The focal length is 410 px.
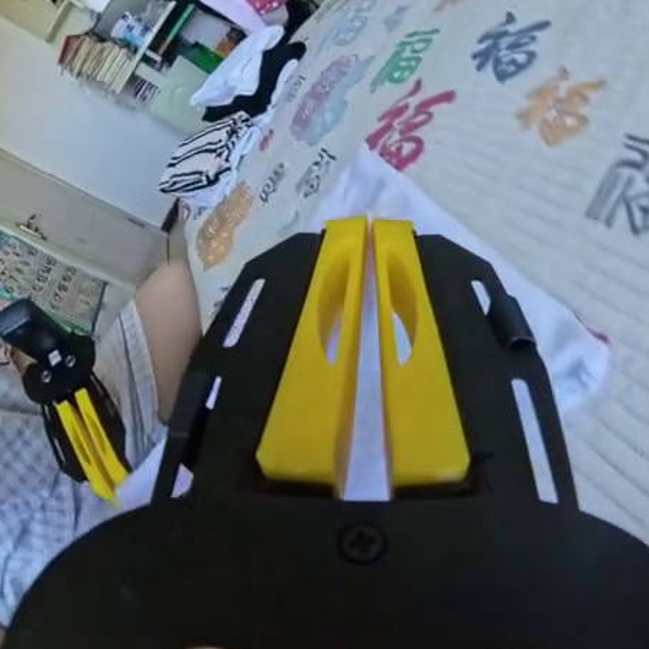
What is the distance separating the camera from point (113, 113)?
2067mm

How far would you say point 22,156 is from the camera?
2046mm

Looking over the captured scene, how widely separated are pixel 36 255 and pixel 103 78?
922 mm

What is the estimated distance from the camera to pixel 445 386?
0.240 ft

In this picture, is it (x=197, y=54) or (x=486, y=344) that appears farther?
(x=197, y=54)

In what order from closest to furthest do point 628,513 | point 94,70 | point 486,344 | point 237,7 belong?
1. point 486,344
2. point 628,513
3. point 237,7
4. point 94,70

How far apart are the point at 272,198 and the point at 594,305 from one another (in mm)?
418

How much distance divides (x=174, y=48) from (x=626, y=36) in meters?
2.215

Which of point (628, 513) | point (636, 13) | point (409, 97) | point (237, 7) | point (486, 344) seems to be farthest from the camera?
point (237, 7)

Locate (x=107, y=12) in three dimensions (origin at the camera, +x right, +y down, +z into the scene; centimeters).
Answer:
(-125.9, -159.7, 161.4)

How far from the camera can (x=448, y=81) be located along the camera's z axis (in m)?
0.285

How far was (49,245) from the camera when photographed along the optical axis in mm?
1808

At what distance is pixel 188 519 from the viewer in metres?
0.055

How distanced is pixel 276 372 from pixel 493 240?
188mm

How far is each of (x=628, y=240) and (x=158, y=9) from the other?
2.338m

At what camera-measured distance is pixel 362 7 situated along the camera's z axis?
0.486 metres

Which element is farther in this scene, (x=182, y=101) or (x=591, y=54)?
(x=182, y=101)

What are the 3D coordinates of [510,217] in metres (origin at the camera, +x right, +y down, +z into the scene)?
(0.109, -0.060, 0.215)

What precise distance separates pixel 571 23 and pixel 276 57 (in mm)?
548

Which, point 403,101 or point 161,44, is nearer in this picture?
point 403,101

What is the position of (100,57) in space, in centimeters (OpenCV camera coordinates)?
(-116.3, -123.6, 156.0)

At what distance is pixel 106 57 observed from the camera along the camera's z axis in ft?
5.153

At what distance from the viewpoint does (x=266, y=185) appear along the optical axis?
1.752 feet
